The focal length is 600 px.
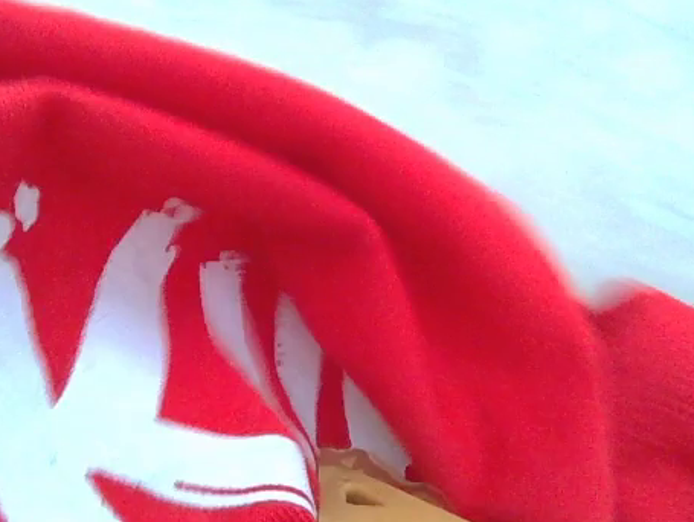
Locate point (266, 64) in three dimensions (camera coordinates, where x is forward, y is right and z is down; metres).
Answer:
(0.283, -0.038, -0.092)

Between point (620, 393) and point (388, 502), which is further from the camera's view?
point (620, 393)

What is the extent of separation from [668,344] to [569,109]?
0.09 m

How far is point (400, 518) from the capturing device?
0.07 meters

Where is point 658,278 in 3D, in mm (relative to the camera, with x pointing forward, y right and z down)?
(186, 94, 5)

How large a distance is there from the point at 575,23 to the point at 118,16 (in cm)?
25.3

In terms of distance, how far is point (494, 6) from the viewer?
239 millimetres

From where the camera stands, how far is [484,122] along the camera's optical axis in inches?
8.89

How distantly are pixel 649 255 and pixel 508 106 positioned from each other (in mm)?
73

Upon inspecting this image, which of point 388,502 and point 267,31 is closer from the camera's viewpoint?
point 388,502

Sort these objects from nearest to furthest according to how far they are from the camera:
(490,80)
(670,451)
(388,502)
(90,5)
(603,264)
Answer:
1. (388,502)
2. (670,451)
3. (603,264)
4. (490,80)
5. (90,5)

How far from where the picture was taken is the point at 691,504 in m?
0.15

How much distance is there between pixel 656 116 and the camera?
201 millimetres

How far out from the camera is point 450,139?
0.23m

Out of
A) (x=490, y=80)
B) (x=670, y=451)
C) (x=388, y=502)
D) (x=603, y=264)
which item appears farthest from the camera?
(x=490, y=80)

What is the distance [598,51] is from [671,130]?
0.04 m

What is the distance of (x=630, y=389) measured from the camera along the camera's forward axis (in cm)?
15.9

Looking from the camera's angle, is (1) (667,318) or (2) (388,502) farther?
(1) (667,318)

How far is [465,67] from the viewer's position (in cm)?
23.6

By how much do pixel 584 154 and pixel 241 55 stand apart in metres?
0.17

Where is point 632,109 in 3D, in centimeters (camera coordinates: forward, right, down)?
(20.5, 9.4, -5.0)

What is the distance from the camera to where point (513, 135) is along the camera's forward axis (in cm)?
22.0

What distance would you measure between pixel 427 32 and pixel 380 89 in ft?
0.10
